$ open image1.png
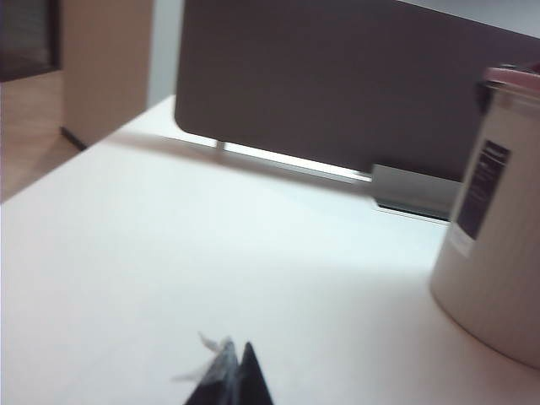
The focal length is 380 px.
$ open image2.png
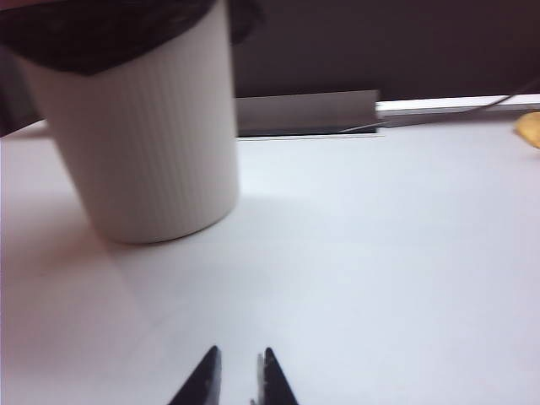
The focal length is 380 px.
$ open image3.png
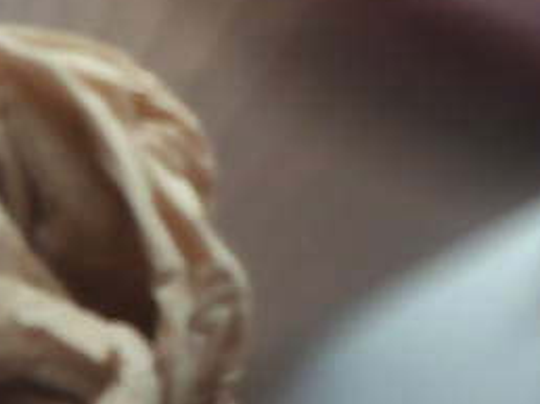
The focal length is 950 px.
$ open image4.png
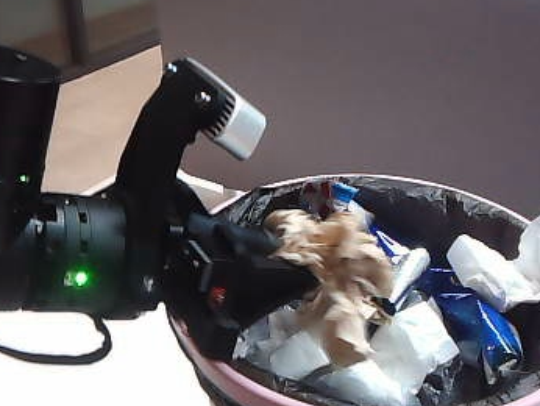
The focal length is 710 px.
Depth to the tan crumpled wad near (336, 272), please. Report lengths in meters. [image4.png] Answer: It's roughly 0.415 m from the lens.
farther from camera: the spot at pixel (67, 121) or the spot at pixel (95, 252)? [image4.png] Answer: The spot at pixel (67, 121) sits farther back.
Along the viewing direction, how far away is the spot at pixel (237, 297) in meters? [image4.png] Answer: 0.357 m or so.
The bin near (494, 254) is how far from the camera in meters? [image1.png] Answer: Roughly 0.388 m from the viewpoint.
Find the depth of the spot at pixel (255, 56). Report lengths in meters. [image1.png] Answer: I'd estimate 0.719 m.
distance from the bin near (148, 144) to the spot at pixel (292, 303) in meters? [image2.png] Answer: ~0.205 m
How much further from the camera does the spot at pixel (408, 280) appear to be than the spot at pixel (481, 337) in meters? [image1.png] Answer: About 0.087 m further away.
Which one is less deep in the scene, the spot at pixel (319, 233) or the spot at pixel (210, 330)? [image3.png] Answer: The spot at pixel (210, 330) sits closer.
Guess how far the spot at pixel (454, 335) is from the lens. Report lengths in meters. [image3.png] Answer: Around 0.408 m.
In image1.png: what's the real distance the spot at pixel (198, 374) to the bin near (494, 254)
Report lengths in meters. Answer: Just about 0.304 m.
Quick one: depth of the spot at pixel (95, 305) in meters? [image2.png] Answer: Its depth is about 0.354 m.
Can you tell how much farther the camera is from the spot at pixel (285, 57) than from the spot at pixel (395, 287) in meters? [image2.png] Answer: The spot at pixel (285, 57) is farther by 0.440 m.
